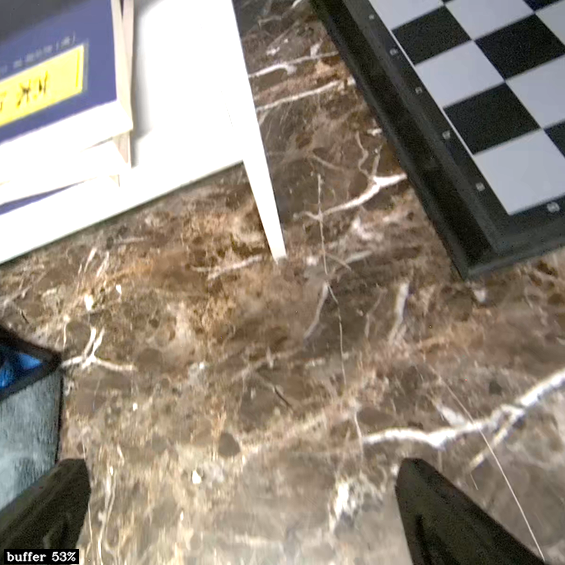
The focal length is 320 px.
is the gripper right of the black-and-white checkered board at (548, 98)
nope
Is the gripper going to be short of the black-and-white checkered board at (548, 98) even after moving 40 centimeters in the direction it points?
nope
